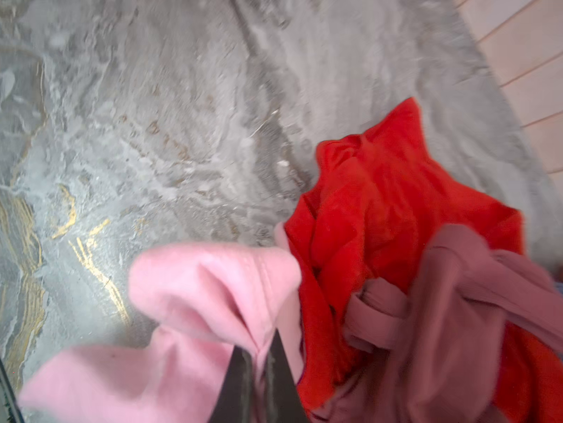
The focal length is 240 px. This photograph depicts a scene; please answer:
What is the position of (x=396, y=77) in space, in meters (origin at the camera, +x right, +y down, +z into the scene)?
(0.160, -0.177, 0.350)

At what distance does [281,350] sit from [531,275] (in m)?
0.216

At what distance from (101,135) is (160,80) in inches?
3.50

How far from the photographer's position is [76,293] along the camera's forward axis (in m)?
0.215

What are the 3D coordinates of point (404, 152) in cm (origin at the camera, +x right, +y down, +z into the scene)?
(14.1, -6.5, 29.1)

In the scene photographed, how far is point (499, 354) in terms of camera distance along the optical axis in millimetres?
189

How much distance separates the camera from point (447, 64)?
37.7 centimetres

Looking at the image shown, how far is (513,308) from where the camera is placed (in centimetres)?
18.7

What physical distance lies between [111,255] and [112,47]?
0.731 ft

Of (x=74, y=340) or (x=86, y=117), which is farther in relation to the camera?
(x=86, y=117)

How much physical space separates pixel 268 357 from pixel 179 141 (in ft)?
0.807

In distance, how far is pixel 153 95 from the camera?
257 mm

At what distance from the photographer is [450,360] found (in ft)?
0.611

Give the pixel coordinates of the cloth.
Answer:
[197,286]

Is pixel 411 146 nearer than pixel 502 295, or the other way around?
pixel 502 295

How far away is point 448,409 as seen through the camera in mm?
182

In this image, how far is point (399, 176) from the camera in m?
0.272

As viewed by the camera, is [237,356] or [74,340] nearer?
[237,356]
